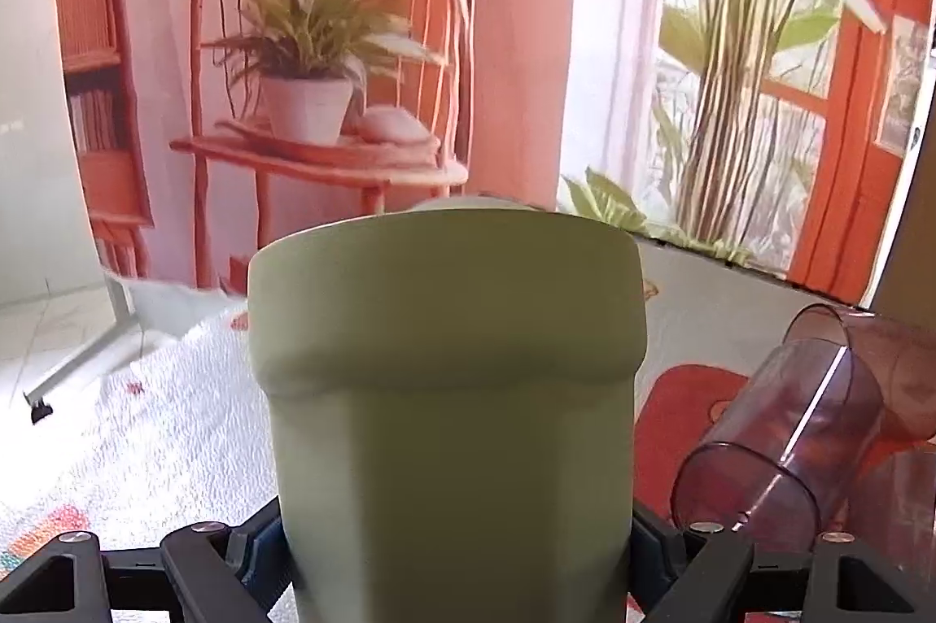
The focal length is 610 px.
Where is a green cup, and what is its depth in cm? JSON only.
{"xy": [449, 437], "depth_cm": 9.1}
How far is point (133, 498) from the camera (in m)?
0.232
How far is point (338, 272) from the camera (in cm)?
9.0
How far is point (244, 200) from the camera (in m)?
0.838
